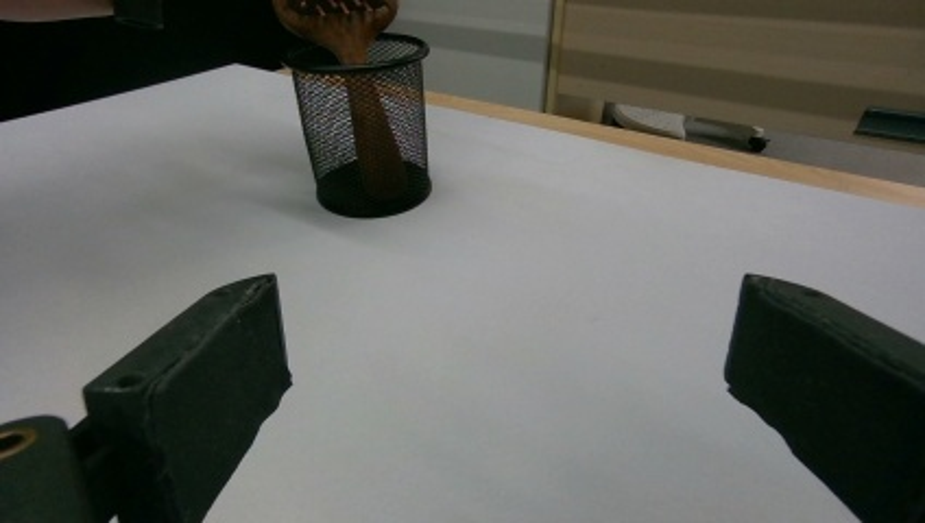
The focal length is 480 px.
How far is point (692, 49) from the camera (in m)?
1.240
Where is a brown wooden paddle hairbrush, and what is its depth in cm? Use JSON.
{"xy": [341, 25], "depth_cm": 29.4}
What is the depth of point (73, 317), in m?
0.237
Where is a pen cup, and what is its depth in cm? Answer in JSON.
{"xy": [361, 101], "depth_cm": 27.6}
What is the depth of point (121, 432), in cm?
5.5
